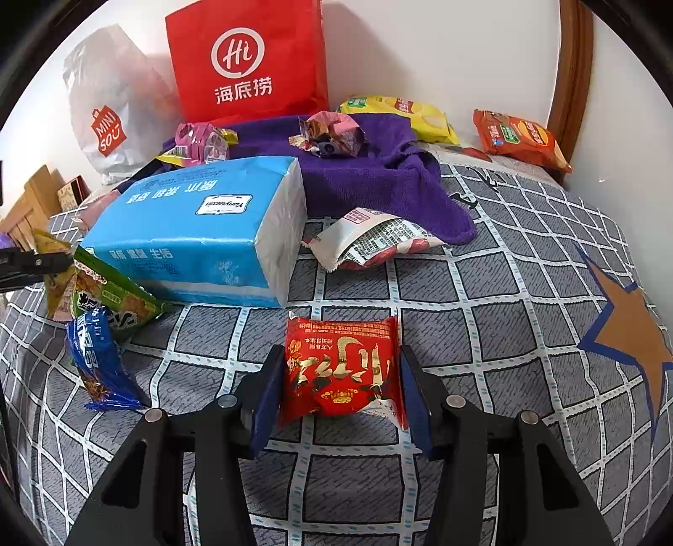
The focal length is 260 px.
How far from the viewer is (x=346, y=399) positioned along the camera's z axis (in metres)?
0.09

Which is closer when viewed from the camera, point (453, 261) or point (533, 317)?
point (533, 317)

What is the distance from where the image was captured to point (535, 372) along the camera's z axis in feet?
0.34

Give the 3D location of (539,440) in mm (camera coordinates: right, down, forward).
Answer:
(57, 45, 48)

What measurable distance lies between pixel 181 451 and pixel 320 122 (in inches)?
10.60

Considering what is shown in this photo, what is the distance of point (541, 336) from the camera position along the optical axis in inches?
4.55

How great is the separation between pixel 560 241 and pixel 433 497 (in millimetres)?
231

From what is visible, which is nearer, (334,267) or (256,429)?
(256,429)

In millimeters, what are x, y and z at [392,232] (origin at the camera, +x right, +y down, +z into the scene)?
(28, -29, 140)

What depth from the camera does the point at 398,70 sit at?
323mm

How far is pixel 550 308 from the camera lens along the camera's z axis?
12.8 cm

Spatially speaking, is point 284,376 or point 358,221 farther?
point 358,221

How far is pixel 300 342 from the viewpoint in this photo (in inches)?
4.11

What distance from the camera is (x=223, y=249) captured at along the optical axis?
0.333 feet

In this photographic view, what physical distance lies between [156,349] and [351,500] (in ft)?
0.43

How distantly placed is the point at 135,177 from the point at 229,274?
275mm

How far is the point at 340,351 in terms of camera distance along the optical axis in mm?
101
